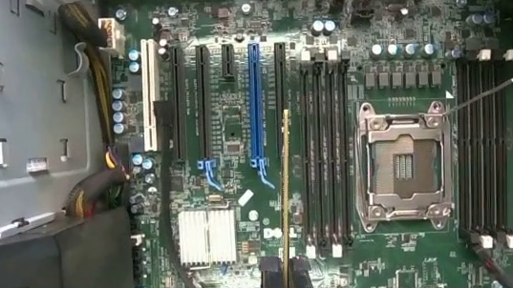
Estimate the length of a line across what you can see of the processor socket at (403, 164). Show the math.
Actual size ≈ 8.4 cm
Opposite edges: (403, 115), (405, 220)
Apparent size = √((405 − 403)² + (220 − 115)²) = 105 px
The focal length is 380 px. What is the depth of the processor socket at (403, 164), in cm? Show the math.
Distance = focal length × actual size ÷ apparent size = 380 × 8.4 ÷ 105 = 30.4 cm
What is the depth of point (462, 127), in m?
0.298
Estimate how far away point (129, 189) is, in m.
0.300
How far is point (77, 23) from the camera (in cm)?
23.6
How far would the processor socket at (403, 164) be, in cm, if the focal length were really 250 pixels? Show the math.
Distance = focal length × actual size ÷ apparent size = 250 × 8.4 ÷ 105 = 20.0 cm
